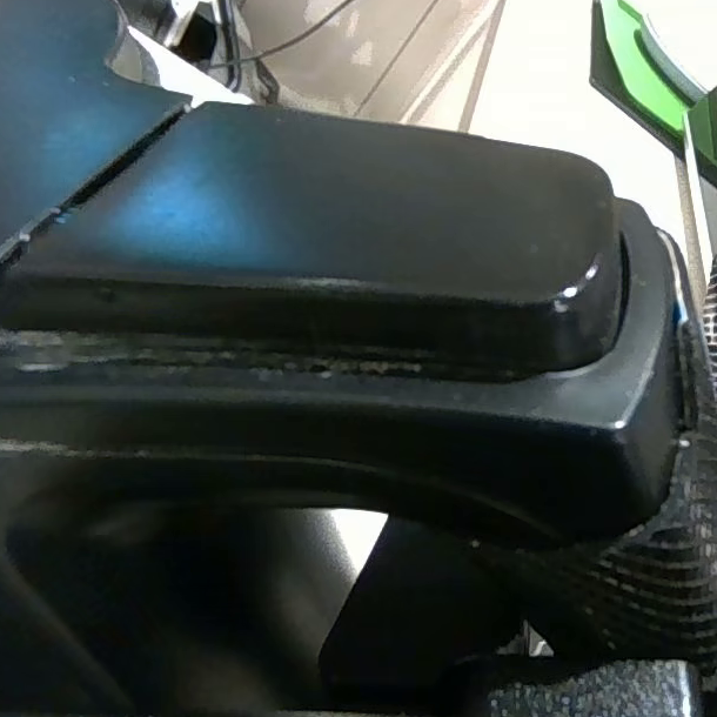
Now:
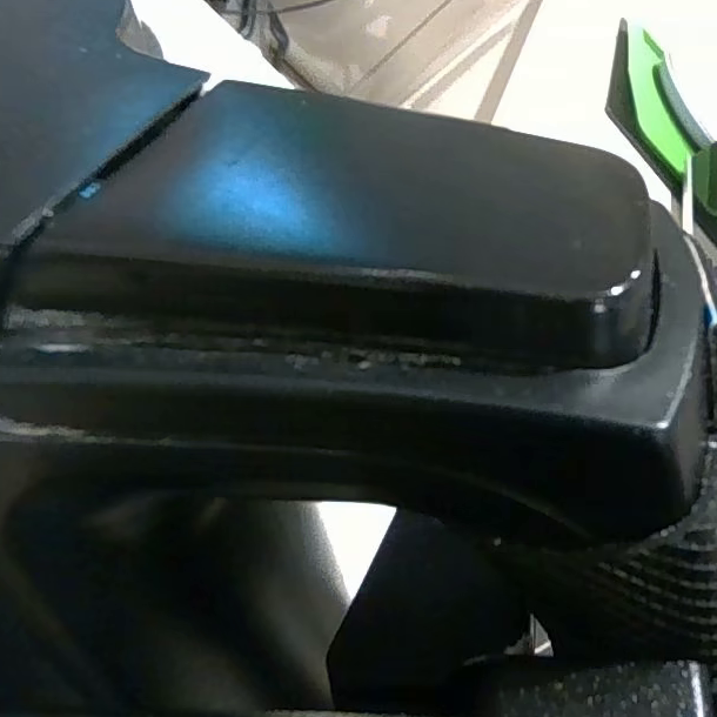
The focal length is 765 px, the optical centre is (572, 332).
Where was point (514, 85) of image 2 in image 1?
[488, 79]
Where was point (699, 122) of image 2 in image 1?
[691, 78]
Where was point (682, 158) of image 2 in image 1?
[677, 114]
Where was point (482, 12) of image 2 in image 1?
[460, 19]
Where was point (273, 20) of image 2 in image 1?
[259, 67]
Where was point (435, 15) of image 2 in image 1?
[415, 31]
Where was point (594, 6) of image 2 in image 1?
out of view
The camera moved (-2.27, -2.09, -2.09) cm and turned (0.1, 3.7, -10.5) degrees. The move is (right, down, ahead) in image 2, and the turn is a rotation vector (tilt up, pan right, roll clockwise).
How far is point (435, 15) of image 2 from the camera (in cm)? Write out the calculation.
Same point in image 1: (415, 31)
Lens distortion: small
Without the rotation = (415, 31) rotated by (-0.1, -3.7, 10.5) degrees = (422, 0)
Shift in y = 0 - 15 = -15 px
Pixels from centre = 0 - 332 = -332 px
Depth = (focal length * move down - pixels from centre * move ahead) / shift = (765 * (-2.09) - (-332) * (-2.09)) / (-15) = (-1598.85 - 693.88) / (-15) = -2292.73 / (-15) = 152.8 cm
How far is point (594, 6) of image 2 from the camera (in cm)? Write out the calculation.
Same point in image 1: out of view, so can't triangulate
Depth by eye: about 106.6 cm
